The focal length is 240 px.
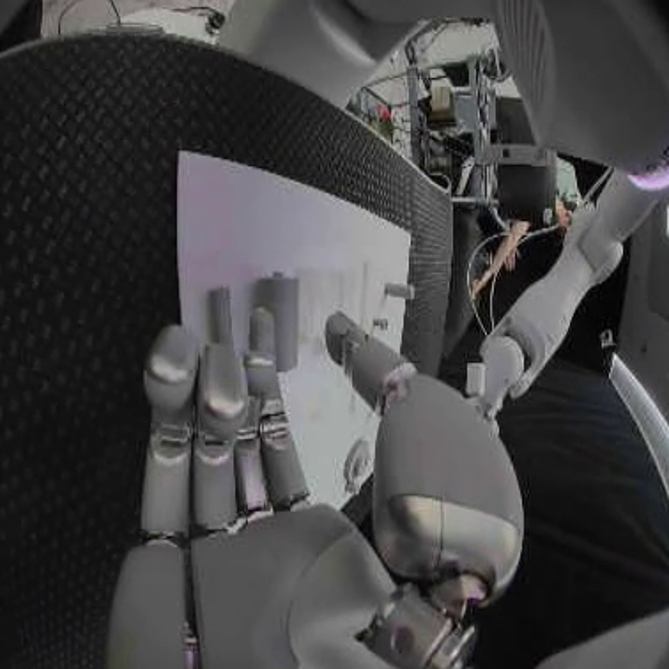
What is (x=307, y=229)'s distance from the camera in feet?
0.712

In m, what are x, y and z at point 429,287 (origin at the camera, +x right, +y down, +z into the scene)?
(0.228, -0.093, 0.550)

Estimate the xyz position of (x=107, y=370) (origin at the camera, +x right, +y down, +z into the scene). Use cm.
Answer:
(-14.1, 1.4, 10.4)

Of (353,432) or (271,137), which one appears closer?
(271,137)

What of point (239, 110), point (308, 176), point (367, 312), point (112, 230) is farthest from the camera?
point (367, 312)

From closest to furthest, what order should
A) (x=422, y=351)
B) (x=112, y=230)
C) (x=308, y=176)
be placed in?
(x=112, y=230) → (x=308, y=176) → (x=422, y=351)

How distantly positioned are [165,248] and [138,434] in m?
0.104

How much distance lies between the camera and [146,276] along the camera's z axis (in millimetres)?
120

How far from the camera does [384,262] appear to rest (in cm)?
34.2

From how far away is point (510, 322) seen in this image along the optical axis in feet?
1.354

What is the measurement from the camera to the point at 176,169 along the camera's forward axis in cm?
12.3

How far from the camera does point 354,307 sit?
0.296 metres

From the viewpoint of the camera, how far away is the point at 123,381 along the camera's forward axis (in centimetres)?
11.3

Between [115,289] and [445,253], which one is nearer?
[115,289]

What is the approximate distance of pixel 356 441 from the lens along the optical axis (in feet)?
1.200

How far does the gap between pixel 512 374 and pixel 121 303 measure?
0.526 meters

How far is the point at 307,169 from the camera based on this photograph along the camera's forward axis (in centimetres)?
20.9

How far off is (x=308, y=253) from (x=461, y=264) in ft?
4.463

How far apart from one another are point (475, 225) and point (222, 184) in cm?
159.5

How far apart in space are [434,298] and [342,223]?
0.428 m

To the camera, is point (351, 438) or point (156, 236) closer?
point (156, 236)

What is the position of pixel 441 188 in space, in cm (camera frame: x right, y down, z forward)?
(27.1, -29.7, 53.6)

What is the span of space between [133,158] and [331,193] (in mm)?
186
